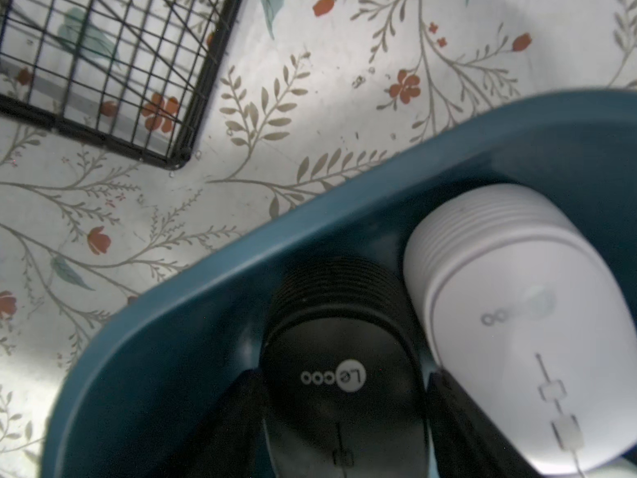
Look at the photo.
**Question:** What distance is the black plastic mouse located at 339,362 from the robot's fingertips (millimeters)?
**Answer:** 20 mm

